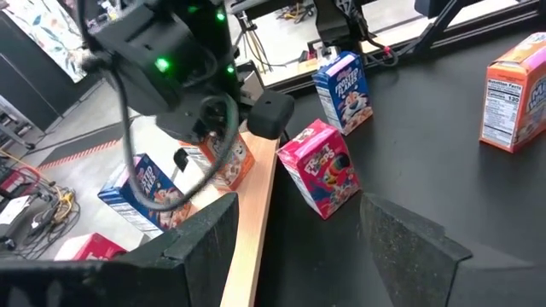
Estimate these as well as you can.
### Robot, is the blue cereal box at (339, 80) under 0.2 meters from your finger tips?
No.

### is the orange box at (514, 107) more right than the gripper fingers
Yes.

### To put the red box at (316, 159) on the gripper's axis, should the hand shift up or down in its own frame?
Down.

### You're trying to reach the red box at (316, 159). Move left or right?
Right.

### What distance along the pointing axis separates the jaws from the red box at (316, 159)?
219 millimeters.

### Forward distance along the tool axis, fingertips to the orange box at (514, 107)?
216 millimeters.

